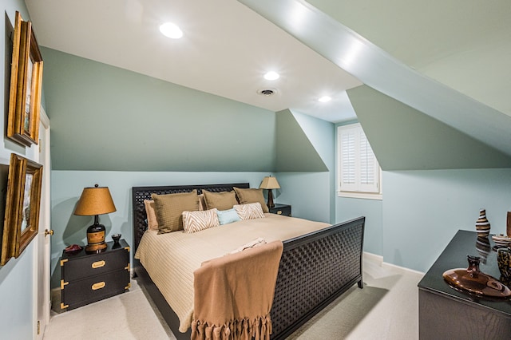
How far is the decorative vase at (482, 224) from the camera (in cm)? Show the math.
Edge pixels: (483, 209), (482, 236)
True size ≈ 25.5 cm
Size in pixels = √((483 − 482)² + (236 − 209)²) = 27 px
Focal length ≈ 220 px
Depth = focal length × true size / size in pixels = 220 × 25.5 / 27 = 207.8 cm
